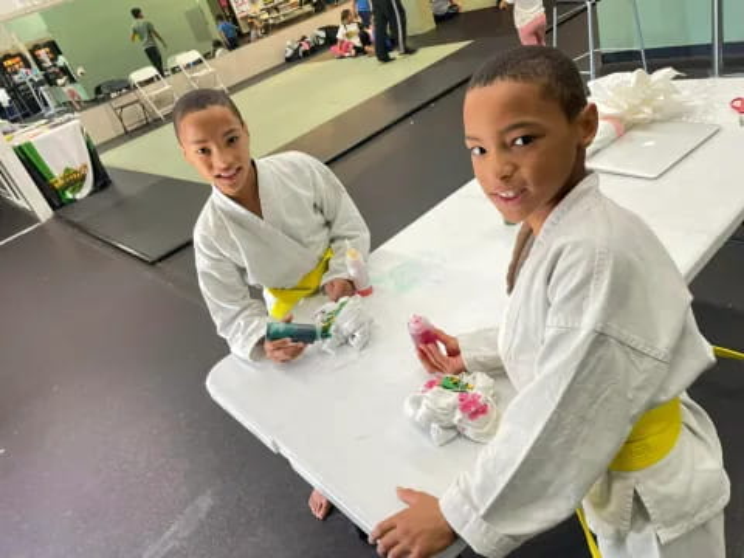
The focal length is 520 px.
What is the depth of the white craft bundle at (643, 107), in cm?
136.8
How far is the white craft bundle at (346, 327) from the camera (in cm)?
101.3
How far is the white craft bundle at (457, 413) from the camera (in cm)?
77.0
